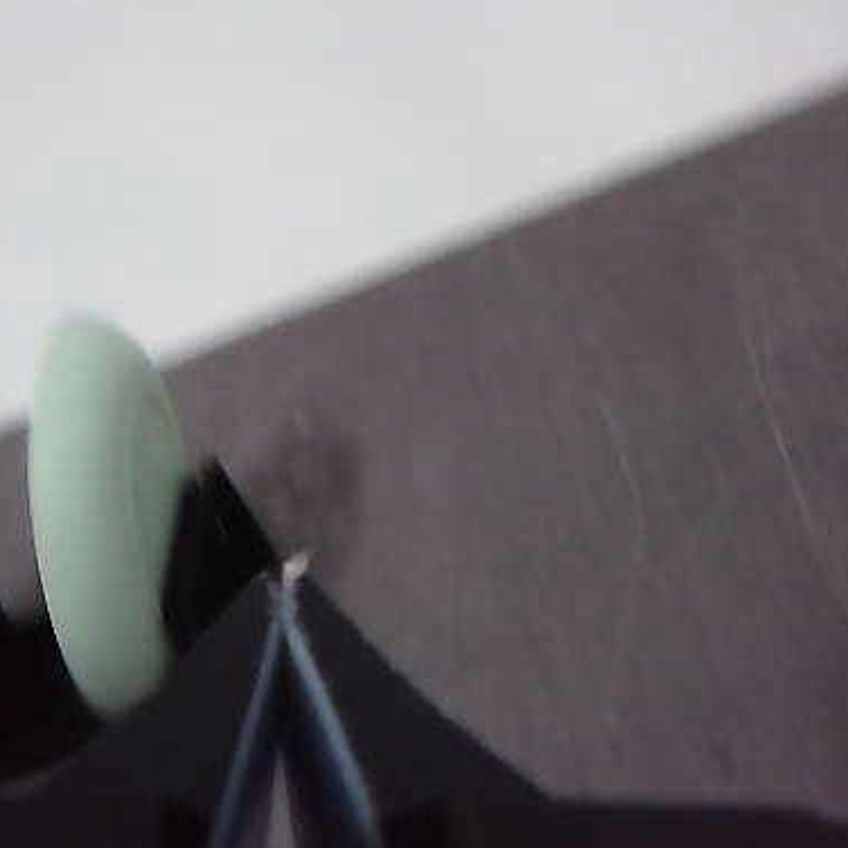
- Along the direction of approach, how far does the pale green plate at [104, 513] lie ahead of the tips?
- Approximately 0.252 metres
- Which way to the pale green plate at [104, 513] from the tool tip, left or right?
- Left
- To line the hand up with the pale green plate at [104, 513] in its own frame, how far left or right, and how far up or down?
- Left 0.073 metres and down 0.117 metres
